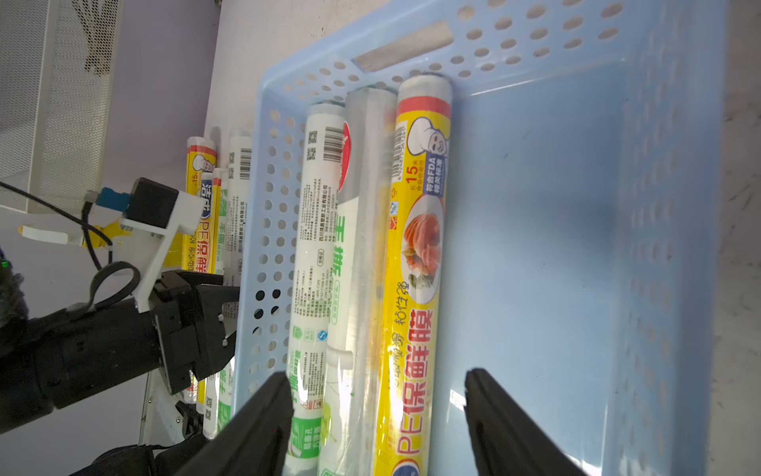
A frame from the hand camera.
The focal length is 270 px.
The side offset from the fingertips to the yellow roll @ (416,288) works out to 2.6 centimetres to the right.
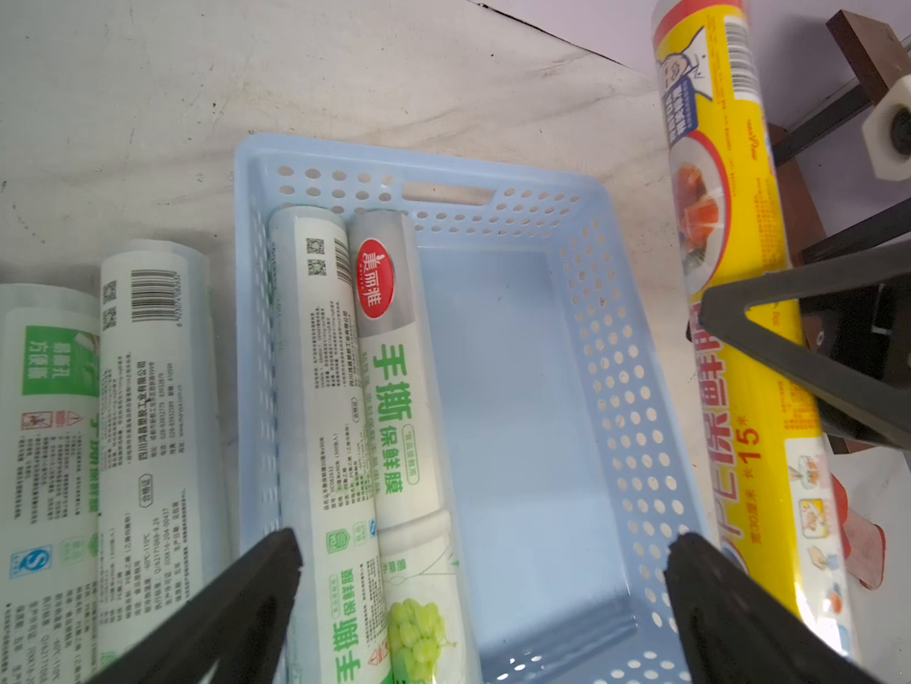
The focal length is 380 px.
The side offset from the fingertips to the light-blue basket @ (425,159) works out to 4.1 centimetres to the left.
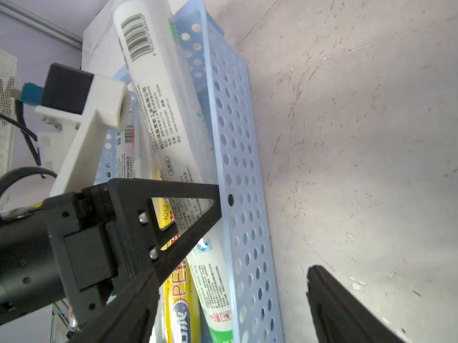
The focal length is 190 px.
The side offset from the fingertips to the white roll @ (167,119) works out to 5.0 centimetres to the left.
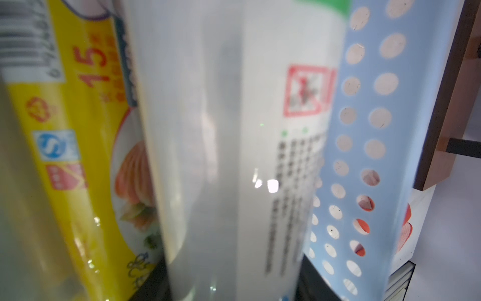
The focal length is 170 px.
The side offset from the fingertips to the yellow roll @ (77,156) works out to 5.4 centimetres to the left.
